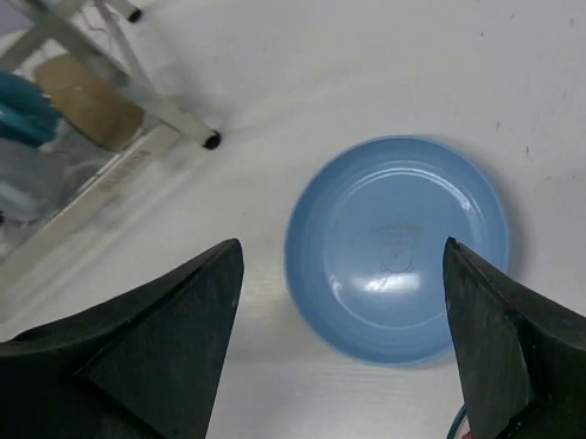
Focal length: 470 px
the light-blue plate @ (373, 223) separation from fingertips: 282 mm
